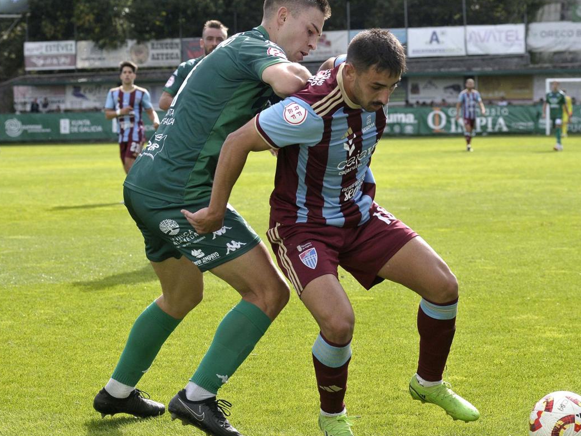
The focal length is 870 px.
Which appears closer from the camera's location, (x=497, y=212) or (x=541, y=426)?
(x=541, y=426)

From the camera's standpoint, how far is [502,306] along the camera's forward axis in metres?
6.70

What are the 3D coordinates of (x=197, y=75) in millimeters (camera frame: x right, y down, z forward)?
(-432, -661, 4055)

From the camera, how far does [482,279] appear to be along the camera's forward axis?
7.78 meters

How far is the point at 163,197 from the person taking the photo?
4033 millimetres

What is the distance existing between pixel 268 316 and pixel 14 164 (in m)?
23.8

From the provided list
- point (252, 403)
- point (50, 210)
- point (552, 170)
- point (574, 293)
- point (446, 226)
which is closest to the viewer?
point (252, 403)

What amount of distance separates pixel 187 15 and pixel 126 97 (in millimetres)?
40619

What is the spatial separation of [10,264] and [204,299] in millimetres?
2731

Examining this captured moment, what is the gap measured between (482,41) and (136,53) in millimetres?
20040

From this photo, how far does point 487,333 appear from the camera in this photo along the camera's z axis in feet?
19.3

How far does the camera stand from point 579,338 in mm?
5689

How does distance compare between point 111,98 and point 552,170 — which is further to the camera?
point 552,170

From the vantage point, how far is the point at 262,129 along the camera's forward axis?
150 inches

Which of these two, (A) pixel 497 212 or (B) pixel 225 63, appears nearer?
(B) pixel 225 63

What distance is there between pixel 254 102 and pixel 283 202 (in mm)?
494

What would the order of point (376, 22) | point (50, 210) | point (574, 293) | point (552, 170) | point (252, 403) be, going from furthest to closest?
1. point (376, 22)
2. point (552, 170)
3. point (50, 210)
4. point (574, 293)
5. point (252, 403)

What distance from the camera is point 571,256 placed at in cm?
888

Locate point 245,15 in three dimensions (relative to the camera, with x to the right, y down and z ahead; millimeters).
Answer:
(-2730, -12361, 53506)

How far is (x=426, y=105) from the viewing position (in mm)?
48854

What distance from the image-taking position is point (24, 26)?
58589mm

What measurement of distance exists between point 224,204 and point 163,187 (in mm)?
345

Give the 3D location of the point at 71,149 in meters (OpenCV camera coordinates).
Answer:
(-9.24, -2.90, 36.63)
